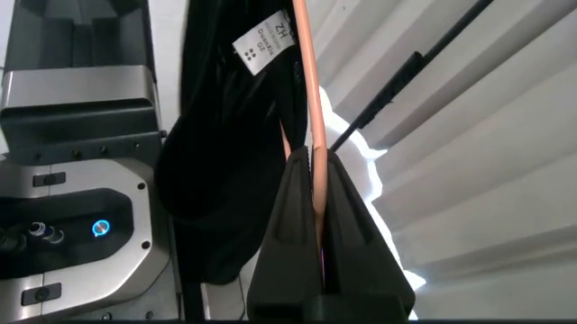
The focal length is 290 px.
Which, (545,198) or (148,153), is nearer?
(148,153)

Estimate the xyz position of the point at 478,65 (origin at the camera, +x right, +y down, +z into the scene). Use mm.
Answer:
(739, -367, 1096)

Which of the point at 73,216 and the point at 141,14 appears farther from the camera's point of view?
the point at 141,14

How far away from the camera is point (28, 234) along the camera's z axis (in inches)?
10.05

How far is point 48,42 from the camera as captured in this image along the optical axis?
1.067 ft

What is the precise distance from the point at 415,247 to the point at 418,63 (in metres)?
0.944

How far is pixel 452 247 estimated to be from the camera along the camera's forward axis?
3.588 ft

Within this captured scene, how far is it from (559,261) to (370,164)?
2.586 ft

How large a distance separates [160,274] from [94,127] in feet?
0.568

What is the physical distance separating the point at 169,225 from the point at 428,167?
4.031 feet

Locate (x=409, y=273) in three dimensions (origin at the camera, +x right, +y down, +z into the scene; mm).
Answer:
(546, 494, 1262)

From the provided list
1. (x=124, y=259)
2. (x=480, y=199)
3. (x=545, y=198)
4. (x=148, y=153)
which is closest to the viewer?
(x=124, y=259)

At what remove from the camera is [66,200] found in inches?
10.80

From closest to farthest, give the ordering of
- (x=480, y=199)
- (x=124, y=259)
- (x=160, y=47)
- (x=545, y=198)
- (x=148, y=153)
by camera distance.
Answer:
(x=124, y=259) → (x=148, y=153) → (x=545, y=198) → (x=480, y=199) → (x=160, y=47)

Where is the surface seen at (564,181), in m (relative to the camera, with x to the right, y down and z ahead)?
(0.831, 0.062, 0.845)

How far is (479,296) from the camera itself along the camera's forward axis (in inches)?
40.77

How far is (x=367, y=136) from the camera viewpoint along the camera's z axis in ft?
5.076

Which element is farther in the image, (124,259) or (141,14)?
(141,14)

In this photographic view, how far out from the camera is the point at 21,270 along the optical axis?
24.4 centimetres

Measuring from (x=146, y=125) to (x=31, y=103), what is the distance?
108 millimetres

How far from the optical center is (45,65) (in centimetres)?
31.2

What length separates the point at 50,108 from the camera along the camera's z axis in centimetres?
29.5

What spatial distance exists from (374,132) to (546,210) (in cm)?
84.6
